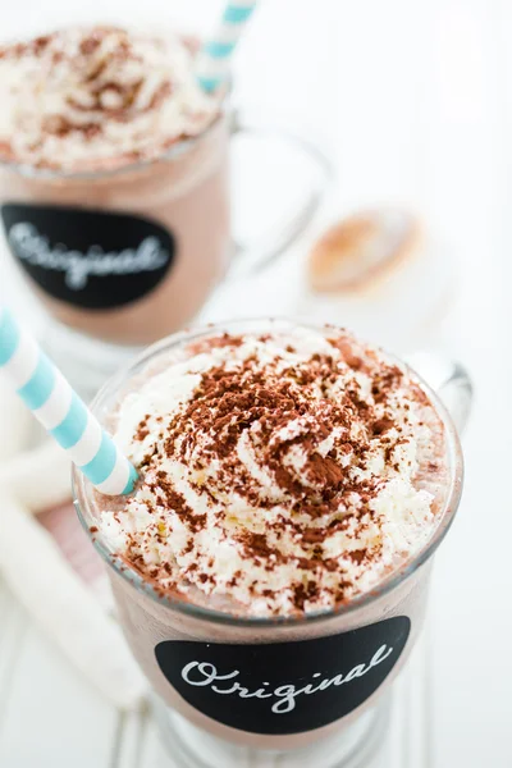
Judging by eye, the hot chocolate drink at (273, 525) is 322 mm from the camera.
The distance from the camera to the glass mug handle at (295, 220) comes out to 523 mm.
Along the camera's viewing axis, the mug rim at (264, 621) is 310 mm out.
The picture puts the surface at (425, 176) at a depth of 587 mm.
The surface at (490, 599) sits 432 mm from the camera.
